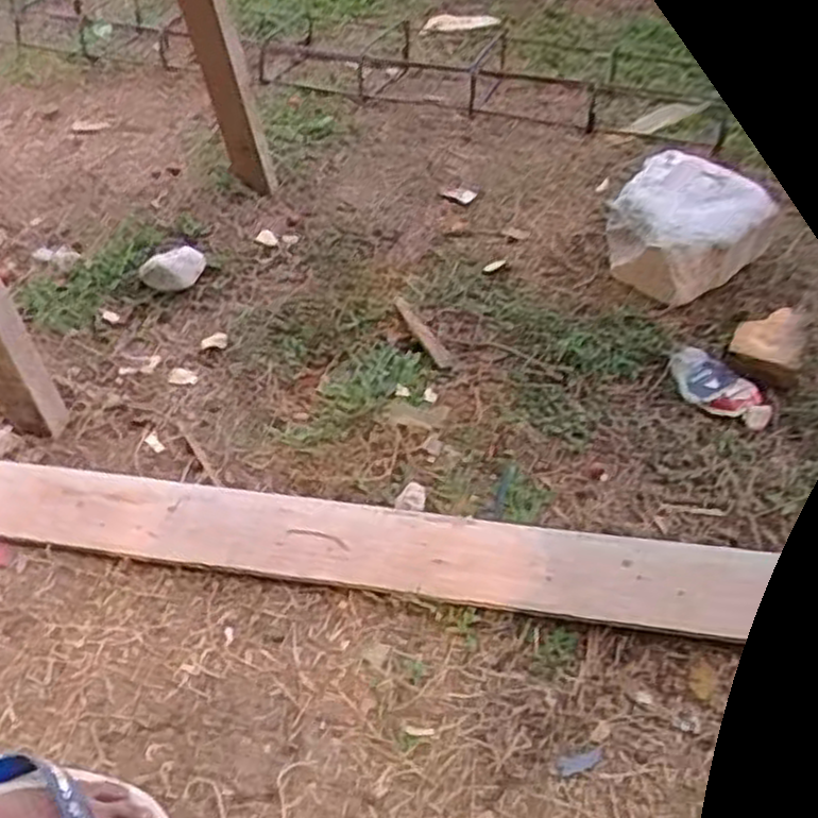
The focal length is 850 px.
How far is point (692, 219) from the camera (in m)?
1.06
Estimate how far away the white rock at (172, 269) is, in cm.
114.9
